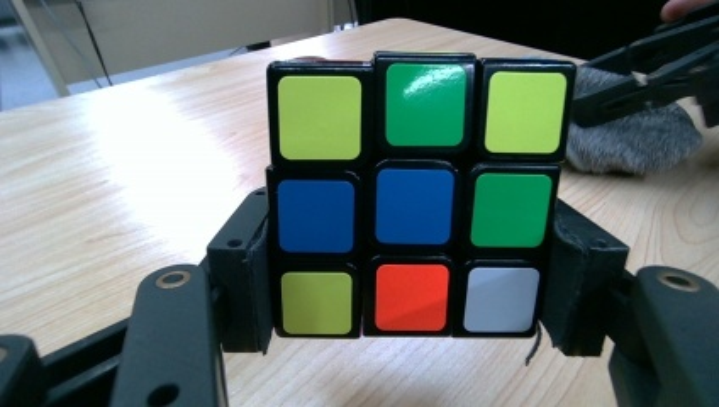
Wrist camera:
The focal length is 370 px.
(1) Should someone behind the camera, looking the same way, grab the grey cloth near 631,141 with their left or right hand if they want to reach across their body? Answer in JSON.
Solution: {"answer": "left"}
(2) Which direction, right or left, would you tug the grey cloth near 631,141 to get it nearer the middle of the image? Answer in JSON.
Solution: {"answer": "left"}
